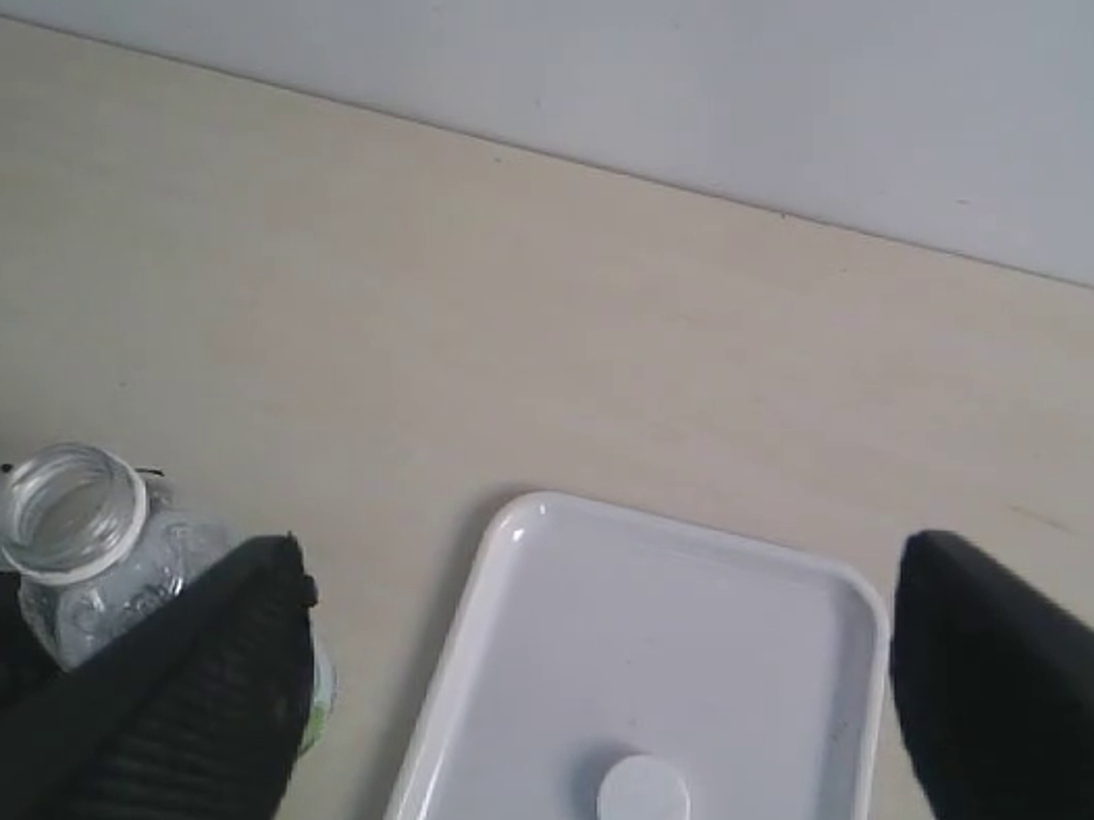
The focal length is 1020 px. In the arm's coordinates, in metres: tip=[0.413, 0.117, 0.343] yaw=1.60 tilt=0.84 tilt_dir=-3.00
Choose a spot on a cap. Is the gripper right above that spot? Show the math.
Cap: pixel (643, 808)
Spot straight below the gripper: (685, 795)
Error right in the picture ≈ -0.018 m
Error up in the picture ≈ -0.004 m
Picture right, in the arm's axes = (cos(yaw), sin(yaw)) = (cos(1.60), sin(1.60)) = (-0.029, 1.000)
Picture up, in the arm's axes = (-sin(yaw), cos(yaw)) = (-1.000, -0.029)
Move = error right · picture right + error up · picture up = -0.018 · (-0.029, 1.000) + (-0.004) · (-1.000, -0.029) = (0.005, -0.018) m
New position = tip + move = (0.413, 0.117) + (0.005, -0.018) = (0.418, 0.099) m
Length of the move = √(0.005² + (-0.018)²) = 0.019 m
Lined up (within 0.02 m)? 0.019 < 0.02, so yes
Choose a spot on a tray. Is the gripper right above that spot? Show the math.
Tray: pixel (722, 625)
Spot straight below the gripper: (685, 795)
Error right in the picture ≈ 0.019 m
Error up in the picture ≈ 0.073 m
Picture right, in the arm's axes = (cos(yaw), sin(yaw)) = (cos(1.60), sin(1.60)) = (-0.029, 1.000)
Picture up, in the arm's axes = (-sin(yaw), cos(yaw)) = (-1.000, -0.029)
Move = error right · picture right + error up · picture up = 0.019 · (-0.029, 1.000) + 0.073 · (-1.000, -0.029) = (-0.074, 0.017) m
New position = tip + move = (0.413, 0.117) + (-0.074, 0.017) = (0.339, 0.134) m
Length of the move = √((-0.074)² + 0.017²) = 0.076 m
Lined up (within 0.02 m)? 0.076 ≥ 0.02, so no
